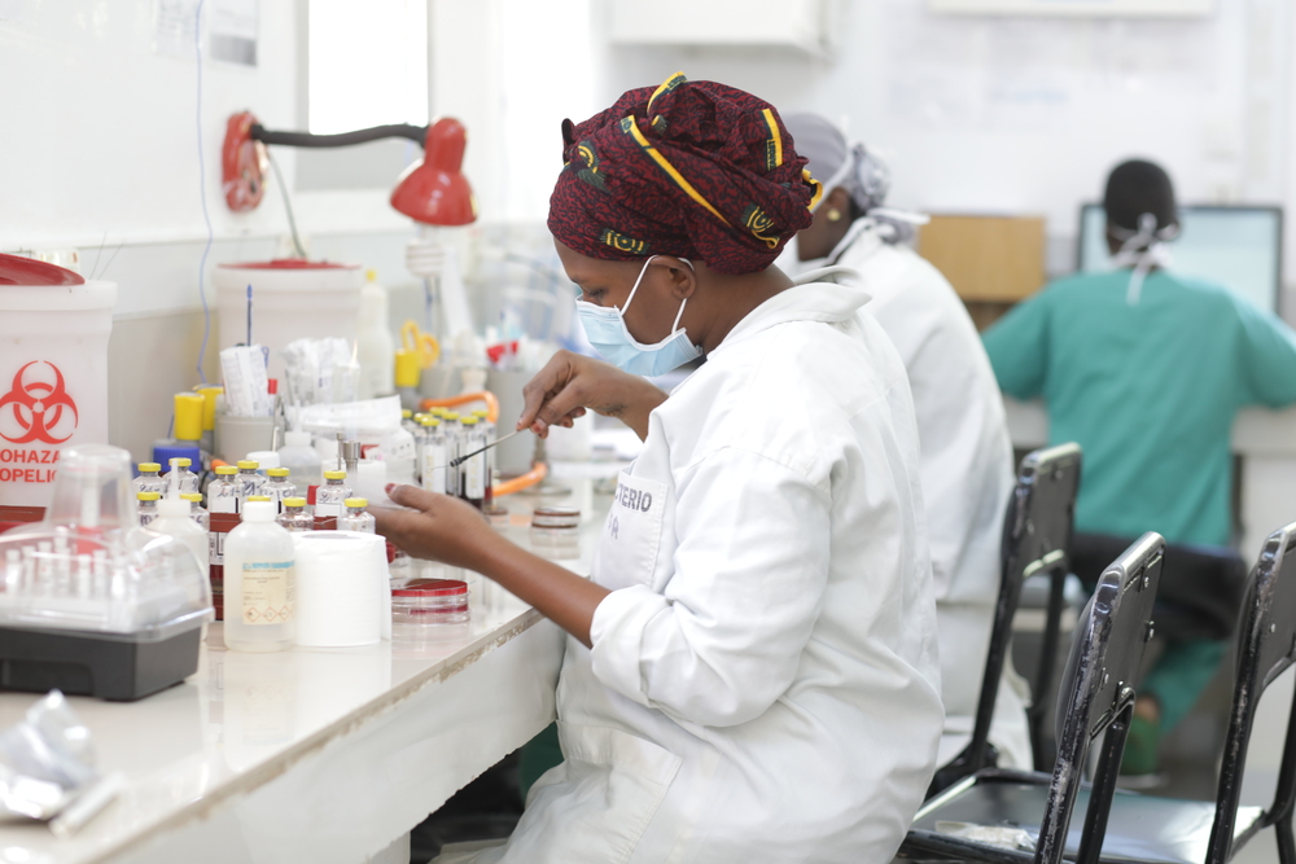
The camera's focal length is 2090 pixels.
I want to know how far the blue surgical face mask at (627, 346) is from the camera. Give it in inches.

The estimated depth of the blue surgical face mask at (627, 346) from the camera is 82.2 inches.

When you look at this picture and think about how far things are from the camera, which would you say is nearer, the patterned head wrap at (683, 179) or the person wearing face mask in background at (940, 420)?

Between the patterned head wrap at (683, 179) and the person wearing face mask in background at (940, 420), the lens is nearest to the patterned head wrap.

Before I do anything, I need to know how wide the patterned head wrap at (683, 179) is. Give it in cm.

The real-world width of the patterned head wrap at (683, 179) is close to 24.0 centimetres.

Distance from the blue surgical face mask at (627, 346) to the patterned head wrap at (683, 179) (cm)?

The actual distance between the patterned head wrap at (683, 179) and the blue surgical face mask at (627, 346) is close to 22.6 centimetres.

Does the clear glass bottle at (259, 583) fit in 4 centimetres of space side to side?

no

